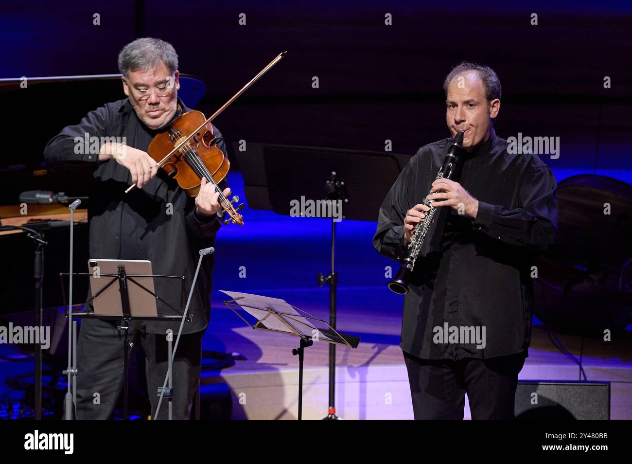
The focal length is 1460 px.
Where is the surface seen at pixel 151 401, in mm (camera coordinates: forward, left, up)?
(4945, 555, -572)

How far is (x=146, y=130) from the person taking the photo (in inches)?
201

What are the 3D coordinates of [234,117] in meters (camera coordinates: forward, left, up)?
(10.27, 0.57, 0.80)

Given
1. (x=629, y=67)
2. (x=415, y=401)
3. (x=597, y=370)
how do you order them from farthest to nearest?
1. (x=629, y=67)
2. (x=597, y=370)
3. (x=415, y=401)

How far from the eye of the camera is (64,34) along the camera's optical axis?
32.5ft

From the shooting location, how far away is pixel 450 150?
4355 millimetres

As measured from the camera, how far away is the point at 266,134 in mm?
10289

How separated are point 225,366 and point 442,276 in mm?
2702

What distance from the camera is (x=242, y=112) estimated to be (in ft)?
33.7

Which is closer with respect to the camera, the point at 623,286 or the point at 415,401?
the point at 415,401

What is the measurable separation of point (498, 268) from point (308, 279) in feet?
16.9

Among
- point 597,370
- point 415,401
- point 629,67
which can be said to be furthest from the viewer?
point 629,67

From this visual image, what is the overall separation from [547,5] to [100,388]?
558 centimetres

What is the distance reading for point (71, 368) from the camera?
470 centimetres

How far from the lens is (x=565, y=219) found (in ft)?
24.3

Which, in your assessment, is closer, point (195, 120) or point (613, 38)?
point (195, 120)

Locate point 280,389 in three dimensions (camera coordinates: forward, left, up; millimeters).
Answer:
(6785, 166, -730)

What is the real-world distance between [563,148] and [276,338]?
271 cm

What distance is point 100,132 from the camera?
16.6ft

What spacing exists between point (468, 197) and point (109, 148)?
50.3 inches

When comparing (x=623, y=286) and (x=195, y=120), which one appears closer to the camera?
(x=195, y=120)

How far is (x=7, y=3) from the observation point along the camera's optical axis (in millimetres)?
9859

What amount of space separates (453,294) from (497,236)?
304mm
